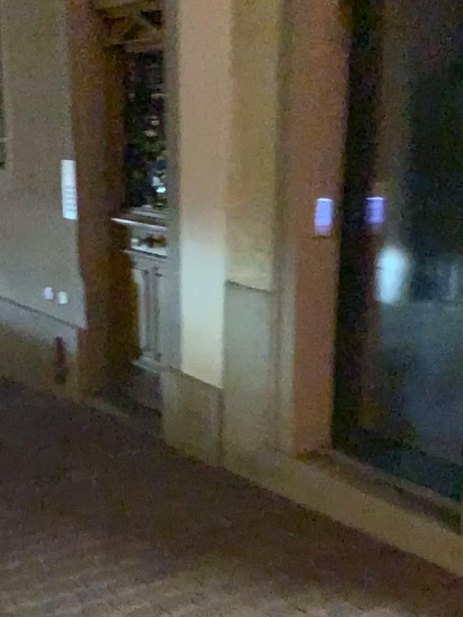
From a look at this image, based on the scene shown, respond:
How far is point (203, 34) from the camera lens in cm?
430

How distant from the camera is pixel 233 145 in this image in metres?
4.16

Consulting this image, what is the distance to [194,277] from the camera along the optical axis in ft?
14.9

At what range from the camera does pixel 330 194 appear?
3.79 metres

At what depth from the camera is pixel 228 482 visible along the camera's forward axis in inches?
164

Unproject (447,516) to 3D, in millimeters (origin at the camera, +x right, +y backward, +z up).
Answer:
(703, -3328, -676)

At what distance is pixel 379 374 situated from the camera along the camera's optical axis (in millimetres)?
3776

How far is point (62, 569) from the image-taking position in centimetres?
332

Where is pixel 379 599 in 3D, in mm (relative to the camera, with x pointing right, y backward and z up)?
(437, -3012, -859)

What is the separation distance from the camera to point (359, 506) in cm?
363

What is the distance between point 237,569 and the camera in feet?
10.7

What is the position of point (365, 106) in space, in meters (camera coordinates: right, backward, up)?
(0.47, -3.66, 0.70)
